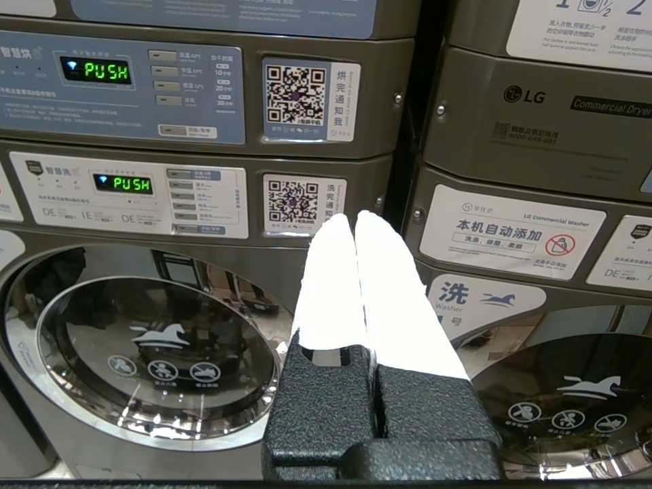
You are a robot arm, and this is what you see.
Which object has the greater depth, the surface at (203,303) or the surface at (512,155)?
When the surface at (203,303) and the surface at (512,155) are compared by camera distance, the farther is the surface at (203,303).

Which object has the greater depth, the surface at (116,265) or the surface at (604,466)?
When the surface at (116,265) and the surface at (604,466) are compared by camera distance, the farther is the surface at (604,466).

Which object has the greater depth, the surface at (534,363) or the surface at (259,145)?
When the surface at (534,363) and the surface at (259,145) are compared by camera distance, the farther is the surface at (534,363).

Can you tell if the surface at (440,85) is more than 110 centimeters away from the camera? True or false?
False.

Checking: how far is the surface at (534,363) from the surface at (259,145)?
The direct distance between the surface at (534,363) and the surface at (259,145) works out to 54.2 centimeters.

